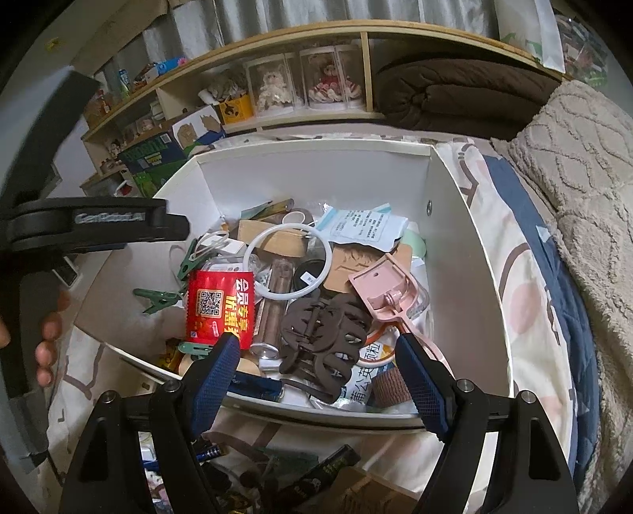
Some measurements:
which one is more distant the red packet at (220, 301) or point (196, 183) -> Point (196, 183).
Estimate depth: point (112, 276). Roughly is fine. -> 170 millimetres.
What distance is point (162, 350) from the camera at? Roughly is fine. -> 196 millimetres.
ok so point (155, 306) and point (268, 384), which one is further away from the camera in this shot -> Point (155, 306).
